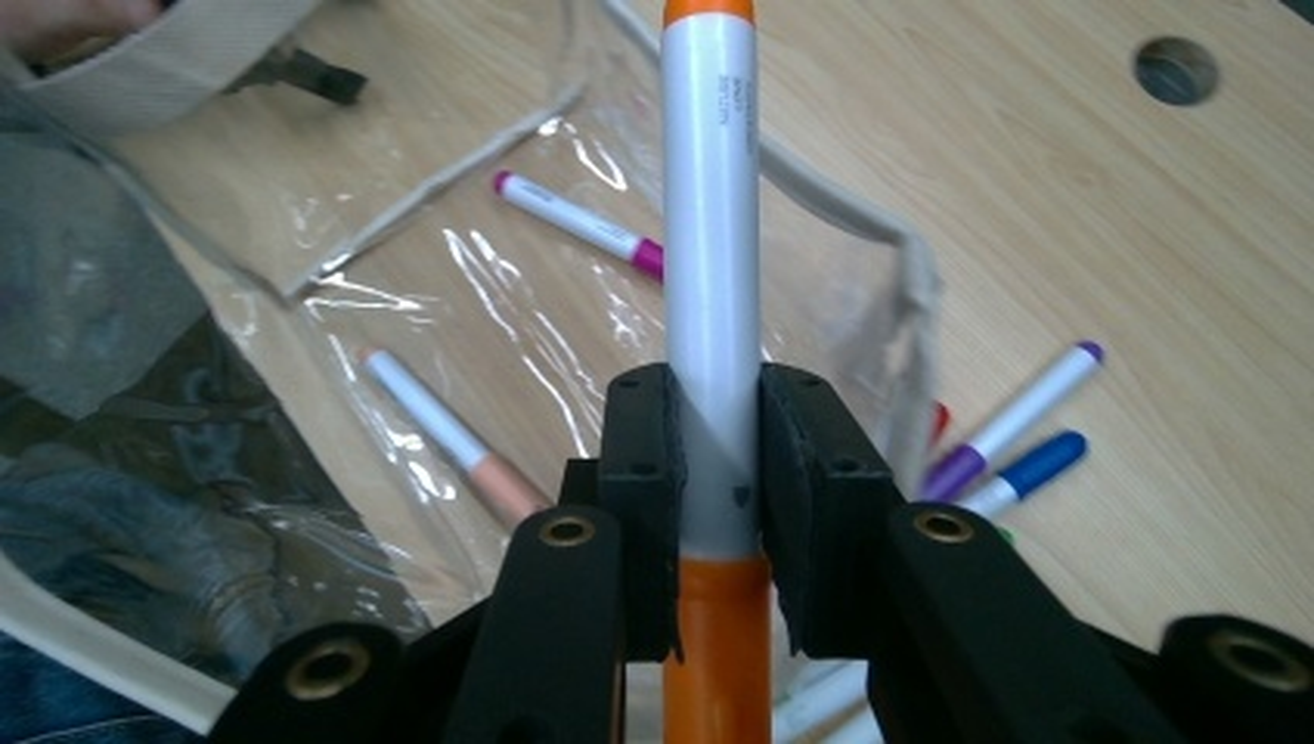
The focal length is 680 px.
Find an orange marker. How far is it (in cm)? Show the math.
Location: (711, 218)
Endpoints: (675, 372), (762, 371)
Size in the image = √((762 − 675)² + (372 − 371)²) = 87 px
True size ≈ 1.5 cm
Depth = focal length × true size ÷ size in the image = 680 × 1.5 ÷ 87 = 11.7 cm
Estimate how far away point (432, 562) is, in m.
0.324
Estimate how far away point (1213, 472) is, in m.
0.330
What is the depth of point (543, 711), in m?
0.050
